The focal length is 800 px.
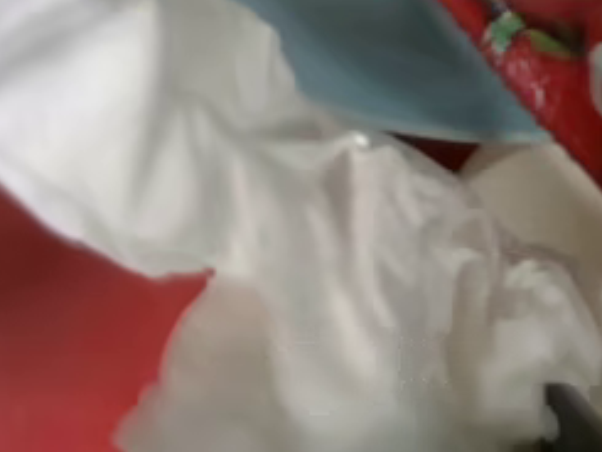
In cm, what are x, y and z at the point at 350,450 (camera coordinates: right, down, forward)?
(0.5, 2.0, 7.3)

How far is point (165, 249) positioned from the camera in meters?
0.073

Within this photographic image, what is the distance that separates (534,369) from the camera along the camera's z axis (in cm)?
7.8

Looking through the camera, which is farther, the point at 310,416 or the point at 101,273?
the point at 101,273

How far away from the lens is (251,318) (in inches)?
2.92

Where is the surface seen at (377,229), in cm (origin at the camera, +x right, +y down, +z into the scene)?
(0.7, 0.0, 7.6)

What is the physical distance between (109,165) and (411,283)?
0.029 metres

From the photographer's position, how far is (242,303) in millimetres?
75

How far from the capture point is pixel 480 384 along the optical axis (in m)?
0.077

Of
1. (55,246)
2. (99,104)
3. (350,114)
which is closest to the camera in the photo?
(99,104)

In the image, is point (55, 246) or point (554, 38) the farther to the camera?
point (55, 246)

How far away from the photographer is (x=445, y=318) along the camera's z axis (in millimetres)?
77

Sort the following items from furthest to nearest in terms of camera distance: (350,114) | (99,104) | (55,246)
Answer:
1. (55,246)
2. (350,114)
3. (99,104)

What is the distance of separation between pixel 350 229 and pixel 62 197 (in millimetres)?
25

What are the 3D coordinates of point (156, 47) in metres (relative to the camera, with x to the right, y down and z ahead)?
(-0.012, -0.015, 0.068)

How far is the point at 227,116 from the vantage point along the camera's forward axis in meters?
0.073

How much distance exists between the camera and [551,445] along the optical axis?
0.254 ft

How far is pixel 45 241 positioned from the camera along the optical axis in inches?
5.12

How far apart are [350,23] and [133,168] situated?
0.054 m

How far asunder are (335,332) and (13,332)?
77 millimetres

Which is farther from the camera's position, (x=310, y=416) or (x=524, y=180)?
(x=524, y=180)

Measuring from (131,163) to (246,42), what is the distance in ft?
0.052
